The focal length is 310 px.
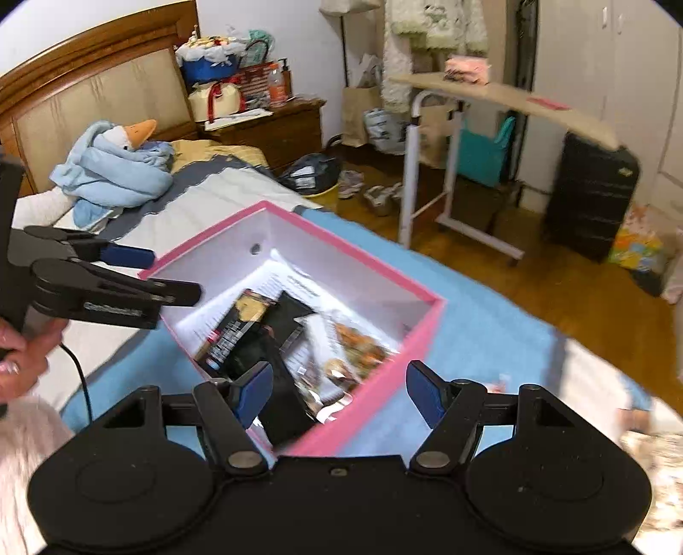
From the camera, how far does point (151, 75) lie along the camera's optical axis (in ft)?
2.50

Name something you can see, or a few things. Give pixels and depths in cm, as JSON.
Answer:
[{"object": "toy goose", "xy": [117, 136], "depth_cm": 63.0}]

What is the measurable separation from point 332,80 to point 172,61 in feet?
3.00

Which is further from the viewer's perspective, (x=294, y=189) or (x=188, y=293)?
(x=294, y=189)

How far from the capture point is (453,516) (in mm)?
42

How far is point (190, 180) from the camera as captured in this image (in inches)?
29.56

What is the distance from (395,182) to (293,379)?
139.2 centimetres

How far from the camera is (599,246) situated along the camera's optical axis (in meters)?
1.04

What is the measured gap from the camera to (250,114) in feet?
3.09

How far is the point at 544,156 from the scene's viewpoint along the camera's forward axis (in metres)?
1.13

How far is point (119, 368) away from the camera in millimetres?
374

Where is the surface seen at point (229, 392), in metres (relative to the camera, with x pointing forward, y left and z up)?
(0.097, 0.036, -0.032)

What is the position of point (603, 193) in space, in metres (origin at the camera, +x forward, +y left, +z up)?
(0.893, -1.063, 0.411)

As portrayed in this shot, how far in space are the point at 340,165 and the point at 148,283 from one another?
1028 millimetres

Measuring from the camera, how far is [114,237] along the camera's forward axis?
613 mm

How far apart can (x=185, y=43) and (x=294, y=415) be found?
122.2 cm

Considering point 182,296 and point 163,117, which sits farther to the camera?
point 163,117

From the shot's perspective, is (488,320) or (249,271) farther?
(249,271)
